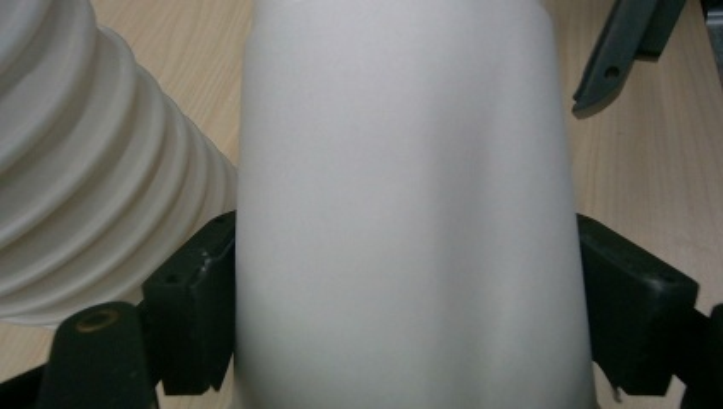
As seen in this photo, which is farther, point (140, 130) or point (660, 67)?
point (660, 67)

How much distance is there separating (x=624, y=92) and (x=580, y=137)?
0.04 m

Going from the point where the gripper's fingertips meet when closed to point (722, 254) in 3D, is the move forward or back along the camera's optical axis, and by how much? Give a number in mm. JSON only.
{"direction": "forward", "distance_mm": 38}

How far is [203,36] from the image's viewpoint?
0.30 metres

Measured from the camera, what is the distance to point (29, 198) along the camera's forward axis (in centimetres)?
8.1

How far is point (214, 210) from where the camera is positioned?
0.13 metres

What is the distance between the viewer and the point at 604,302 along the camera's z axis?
2.46 inches

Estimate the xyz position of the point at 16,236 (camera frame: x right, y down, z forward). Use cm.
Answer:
(-7.6, 0.7, 8.1)

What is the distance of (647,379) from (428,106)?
57 millimetres

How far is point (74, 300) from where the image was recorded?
107mm

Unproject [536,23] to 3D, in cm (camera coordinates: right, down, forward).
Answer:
(2.9, -3.0, 6.1)

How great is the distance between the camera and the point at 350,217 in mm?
53

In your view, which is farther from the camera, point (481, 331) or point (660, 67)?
point (660, 67)

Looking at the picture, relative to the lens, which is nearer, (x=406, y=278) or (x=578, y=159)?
(x=406, y=278)

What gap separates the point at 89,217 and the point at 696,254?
21.8 centimetres

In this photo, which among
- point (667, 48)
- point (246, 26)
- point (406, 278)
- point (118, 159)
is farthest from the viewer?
point (246, 26)

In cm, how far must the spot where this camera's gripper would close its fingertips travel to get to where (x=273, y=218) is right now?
6.0

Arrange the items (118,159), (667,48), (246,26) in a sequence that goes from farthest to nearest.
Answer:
(246,26)
(667,48)
(118,159)

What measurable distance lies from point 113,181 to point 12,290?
3.5cm

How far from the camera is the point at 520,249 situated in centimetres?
5.4

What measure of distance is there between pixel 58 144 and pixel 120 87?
0.02m

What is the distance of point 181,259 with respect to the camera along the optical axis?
0.07m

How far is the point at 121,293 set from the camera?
11.1cm

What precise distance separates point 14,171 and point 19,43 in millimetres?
26

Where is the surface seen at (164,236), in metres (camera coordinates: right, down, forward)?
(-0.062, 0.010, 0.116)

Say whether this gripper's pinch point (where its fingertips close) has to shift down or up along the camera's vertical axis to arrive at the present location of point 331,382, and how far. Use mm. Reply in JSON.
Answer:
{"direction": "down", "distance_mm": 17}

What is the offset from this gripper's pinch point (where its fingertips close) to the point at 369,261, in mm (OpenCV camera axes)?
(-9, 0, -62)
